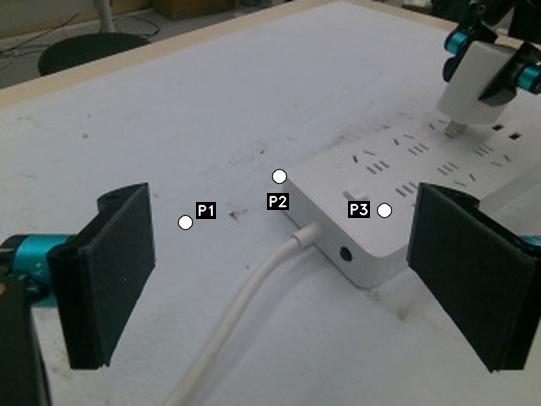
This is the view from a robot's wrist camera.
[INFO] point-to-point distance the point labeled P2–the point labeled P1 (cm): 8.3
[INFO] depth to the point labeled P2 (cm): 28.3
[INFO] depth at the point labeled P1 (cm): 23.9
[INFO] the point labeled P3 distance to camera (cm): 22.0
